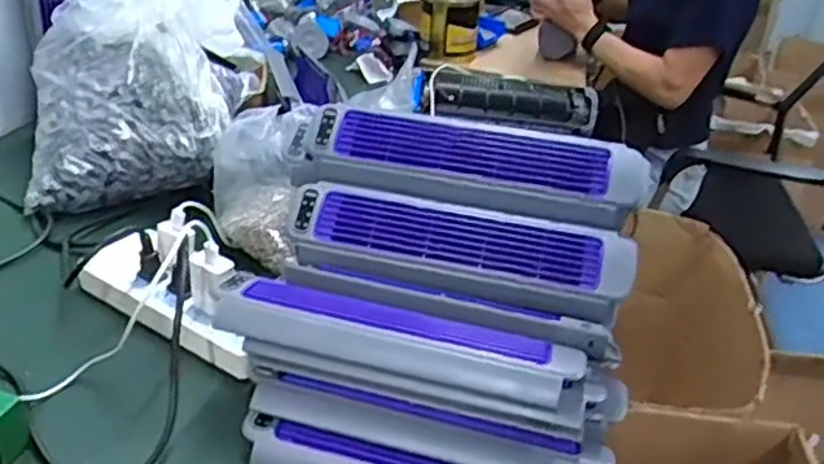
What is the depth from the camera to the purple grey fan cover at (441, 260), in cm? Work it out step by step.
Opposite edges: (290, 211), (635, 280)
Real span across the line of sight ≈ 30.8 cm
Span in the image = √((635 − 290)² + (280 − 211)²) = 352 px
Focal length ≈ 750 px
Distance = focal length × real span ÷ span in the image = 750 × 30.8 ÷ 352 = 65.6 cm
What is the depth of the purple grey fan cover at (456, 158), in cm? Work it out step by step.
Opposite edges: (313, 123), (644, 177)
Real span across the line of sight ≈ 31.1 cm
Span in the image = √((644 − 313)² + (177 − 123)²) = 335 px
Distance = focal length × real span ÷ span in the image = 750 × 31.1 ÷ 335 = 69.6 cm
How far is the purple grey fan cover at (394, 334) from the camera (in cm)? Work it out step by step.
Opposite edges: (218, 299), (564, 379)
Real span across the line of sight ≈ 28.4 cm
Span in the image = √((564 − 218)² + (379 − 299)²) = 355 px
Distance = focal length × real span ÷ span in the image = 750 × 28.4 ÷ 355 = 60.0 cm
